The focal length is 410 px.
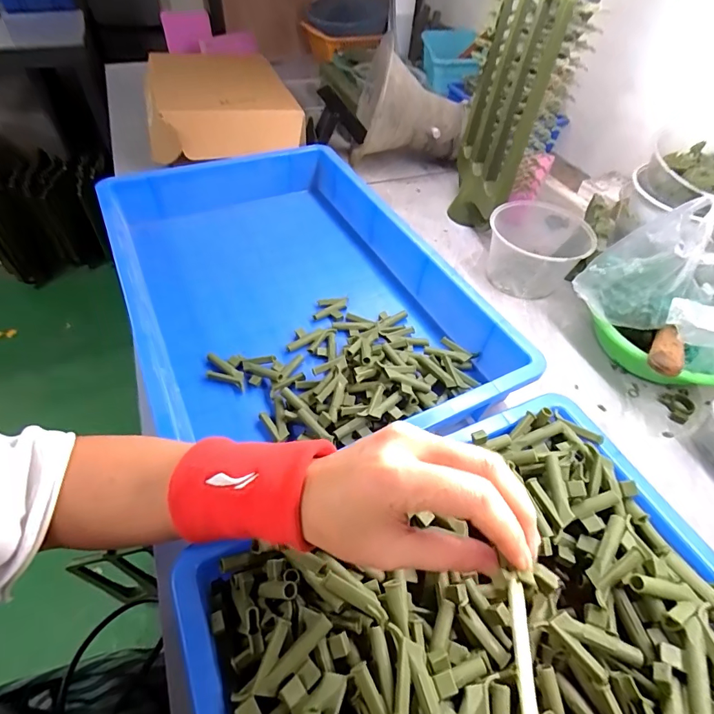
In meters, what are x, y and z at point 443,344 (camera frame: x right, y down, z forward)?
(0.107, -0.016, 0.514)

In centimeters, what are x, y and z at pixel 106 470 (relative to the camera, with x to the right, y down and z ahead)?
(-17.4, 7.9, 28.6)

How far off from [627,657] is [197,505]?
0.285m

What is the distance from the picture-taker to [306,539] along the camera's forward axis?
0.237 meters

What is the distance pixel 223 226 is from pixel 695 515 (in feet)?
2.365

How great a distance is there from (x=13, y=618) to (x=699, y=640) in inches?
52.88

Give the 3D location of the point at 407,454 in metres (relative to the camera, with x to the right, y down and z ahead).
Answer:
(0.026, 0.049, 0.208)

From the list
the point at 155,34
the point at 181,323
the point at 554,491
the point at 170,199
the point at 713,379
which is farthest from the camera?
the point at 155,34

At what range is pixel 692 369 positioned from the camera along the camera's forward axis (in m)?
0.467

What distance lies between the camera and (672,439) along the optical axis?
0.470m

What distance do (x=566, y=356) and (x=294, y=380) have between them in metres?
0.354

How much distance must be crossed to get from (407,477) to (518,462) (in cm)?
18.8

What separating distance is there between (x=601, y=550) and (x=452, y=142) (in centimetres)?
72.2

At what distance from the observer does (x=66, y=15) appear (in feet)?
4.539

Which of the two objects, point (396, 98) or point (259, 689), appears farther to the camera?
point (396, 98)

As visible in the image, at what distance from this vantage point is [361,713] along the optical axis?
0.246m

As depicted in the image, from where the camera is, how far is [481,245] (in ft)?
2.291

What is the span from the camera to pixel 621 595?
28.2cm

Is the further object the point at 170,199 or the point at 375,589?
the point at 170,199

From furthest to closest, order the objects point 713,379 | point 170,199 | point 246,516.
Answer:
point 170,199 > point 713,379 > point 246,516

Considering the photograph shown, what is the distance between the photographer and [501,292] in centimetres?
61.7

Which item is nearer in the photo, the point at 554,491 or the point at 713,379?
the point at 554,491

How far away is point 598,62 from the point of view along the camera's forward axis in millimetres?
744
